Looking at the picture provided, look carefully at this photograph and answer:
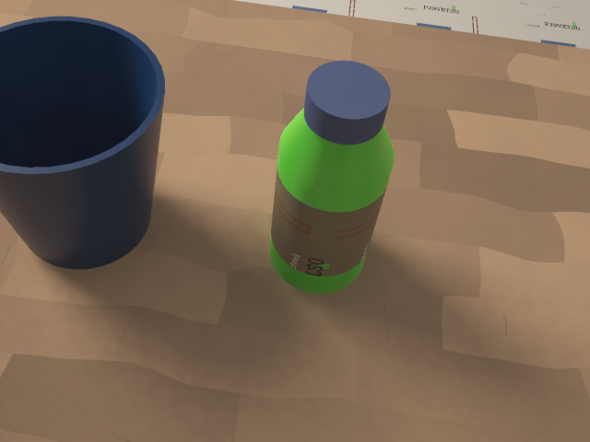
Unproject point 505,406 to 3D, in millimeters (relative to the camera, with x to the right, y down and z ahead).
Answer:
(89, 79, 288)

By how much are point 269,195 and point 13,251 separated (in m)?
0.12

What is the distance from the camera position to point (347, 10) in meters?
1.56

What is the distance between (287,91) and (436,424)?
0.663 feet

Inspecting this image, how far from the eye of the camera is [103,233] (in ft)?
0.94

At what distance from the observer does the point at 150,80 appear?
27.9cm

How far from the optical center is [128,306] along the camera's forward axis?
30.1cm

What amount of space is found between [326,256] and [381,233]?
57mm

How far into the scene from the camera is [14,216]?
0.27 meters

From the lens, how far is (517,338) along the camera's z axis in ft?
1.01

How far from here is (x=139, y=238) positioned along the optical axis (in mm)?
319

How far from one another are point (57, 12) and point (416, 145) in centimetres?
23.2

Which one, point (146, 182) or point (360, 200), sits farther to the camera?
point (146, 182)

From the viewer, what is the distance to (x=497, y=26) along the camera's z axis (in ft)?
5.17

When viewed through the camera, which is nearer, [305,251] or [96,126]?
[305,251]

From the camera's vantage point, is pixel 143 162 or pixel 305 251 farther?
pixel 305 251

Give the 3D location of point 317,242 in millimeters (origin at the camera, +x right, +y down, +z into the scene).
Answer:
(9, 9, 280)
